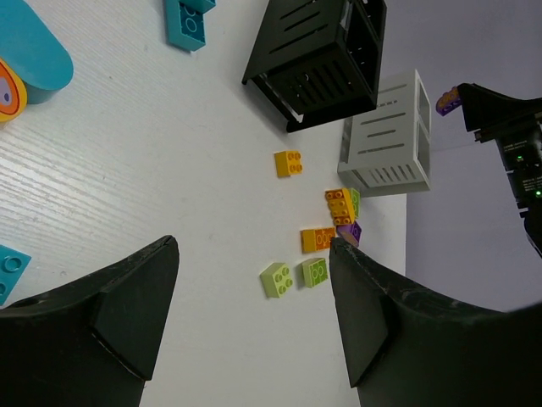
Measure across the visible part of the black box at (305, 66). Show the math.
Real span: about 16.5 cm
Opposite edges: (247, 66), (379, 66)
Span in the image = 379 - 247 = 132 px
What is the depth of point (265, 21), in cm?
44.7
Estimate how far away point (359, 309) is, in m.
0.10
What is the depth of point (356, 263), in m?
0.11
